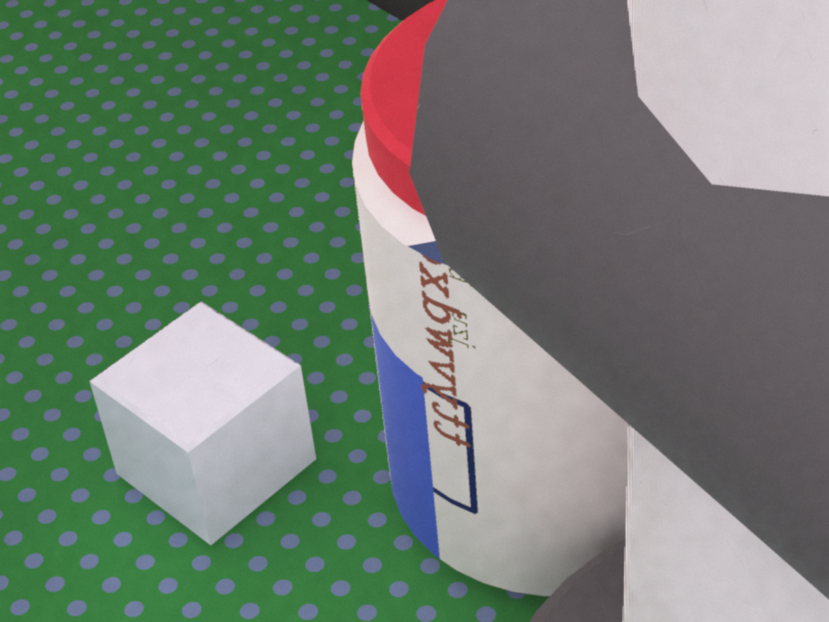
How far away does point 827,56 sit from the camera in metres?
0.174

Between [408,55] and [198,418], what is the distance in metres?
0.108

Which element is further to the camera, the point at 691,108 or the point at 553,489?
the point at 553,489

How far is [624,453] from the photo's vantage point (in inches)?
14.15

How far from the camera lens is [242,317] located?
48.0 cm

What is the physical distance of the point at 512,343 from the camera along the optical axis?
13.21 inches

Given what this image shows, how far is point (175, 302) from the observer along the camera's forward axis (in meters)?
0.486

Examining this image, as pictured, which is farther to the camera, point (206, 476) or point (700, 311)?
point (206, 476)

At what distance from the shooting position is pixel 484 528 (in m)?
0.381

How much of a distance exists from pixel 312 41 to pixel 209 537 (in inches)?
8.99

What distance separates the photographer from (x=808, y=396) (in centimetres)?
19.0

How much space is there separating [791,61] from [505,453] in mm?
192

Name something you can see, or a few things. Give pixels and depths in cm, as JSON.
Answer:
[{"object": "block", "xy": [205, 421], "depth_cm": 39.8}]

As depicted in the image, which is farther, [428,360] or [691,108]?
[428,360]

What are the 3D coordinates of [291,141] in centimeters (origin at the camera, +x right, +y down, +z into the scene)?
(-4.1, -5.6, 54.0)

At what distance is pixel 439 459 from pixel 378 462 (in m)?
0.063

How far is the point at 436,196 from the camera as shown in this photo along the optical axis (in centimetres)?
24.3

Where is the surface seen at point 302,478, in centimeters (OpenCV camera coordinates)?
(-3.0, 4.4, 43.2)
